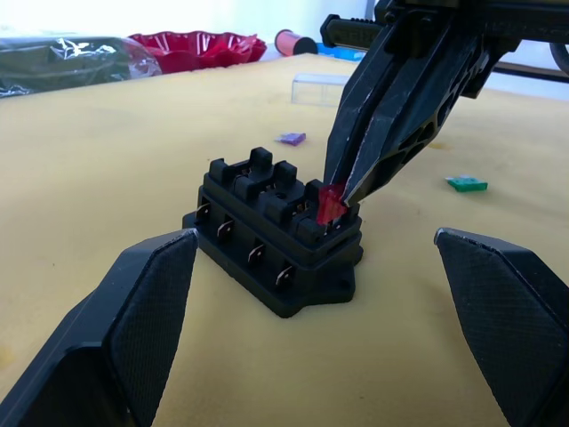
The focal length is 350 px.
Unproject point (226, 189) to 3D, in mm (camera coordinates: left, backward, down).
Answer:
(25, -149, -8)

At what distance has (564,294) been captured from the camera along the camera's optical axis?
64 mm

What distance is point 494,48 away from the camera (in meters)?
0.133

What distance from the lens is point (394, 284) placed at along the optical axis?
141mm

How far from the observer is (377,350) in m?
0.114

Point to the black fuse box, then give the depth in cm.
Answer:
[267,258], 13.9 cm

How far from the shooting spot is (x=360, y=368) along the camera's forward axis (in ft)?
0.354

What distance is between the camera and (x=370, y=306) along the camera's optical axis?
0.131m

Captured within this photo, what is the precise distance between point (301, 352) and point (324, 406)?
1.9 centimetres

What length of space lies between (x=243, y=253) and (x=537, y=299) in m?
0.105

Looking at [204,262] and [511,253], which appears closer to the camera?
[511,253]

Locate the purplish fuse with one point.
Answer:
[291, 139]

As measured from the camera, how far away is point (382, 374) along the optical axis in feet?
0.347

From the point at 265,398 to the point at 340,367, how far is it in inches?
1.00

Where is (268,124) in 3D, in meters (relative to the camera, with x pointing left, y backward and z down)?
(0.015, -0.309, -0.073)

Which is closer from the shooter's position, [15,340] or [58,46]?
[15,340]

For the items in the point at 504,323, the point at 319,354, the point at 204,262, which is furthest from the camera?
the point at 204,262

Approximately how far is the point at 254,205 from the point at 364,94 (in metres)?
0.058

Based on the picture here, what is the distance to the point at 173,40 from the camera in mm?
671

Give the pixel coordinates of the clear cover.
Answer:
(320, 88)
